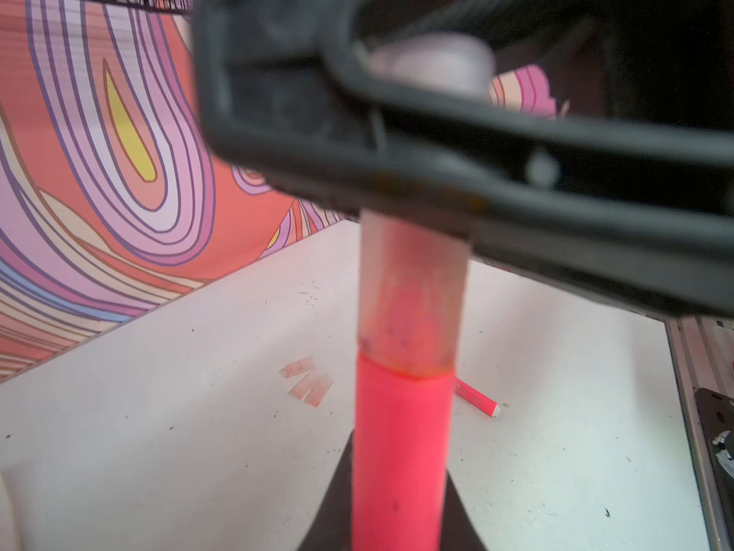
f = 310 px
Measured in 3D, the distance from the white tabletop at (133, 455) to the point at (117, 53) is 471mm.
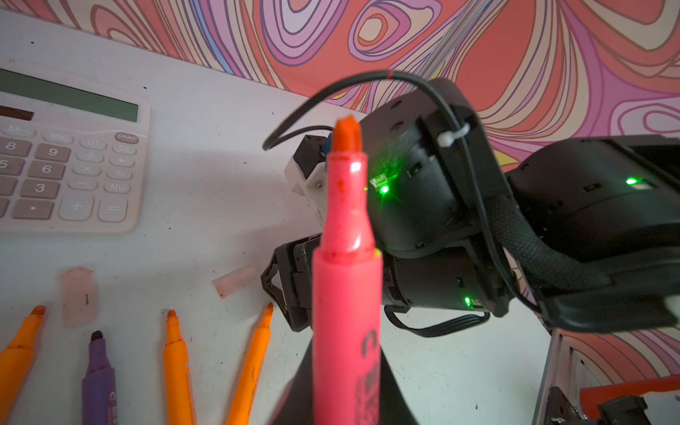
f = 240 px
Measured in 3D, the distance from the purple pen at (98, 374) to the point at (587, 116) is 837mm.
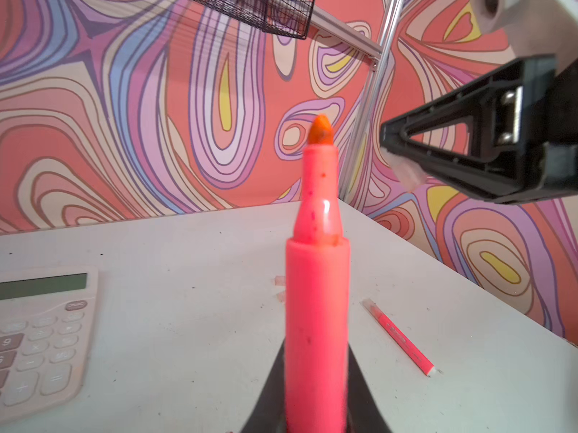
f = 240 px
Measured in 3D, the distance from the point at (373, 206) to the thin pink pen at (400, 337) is 522mm.
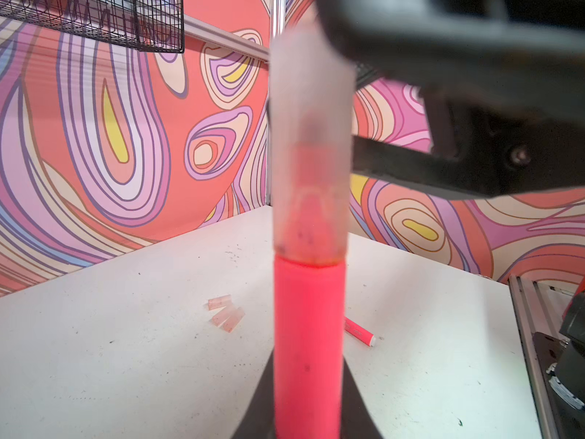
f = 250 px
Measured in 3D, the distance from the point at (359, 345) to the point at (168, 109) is 616mm.
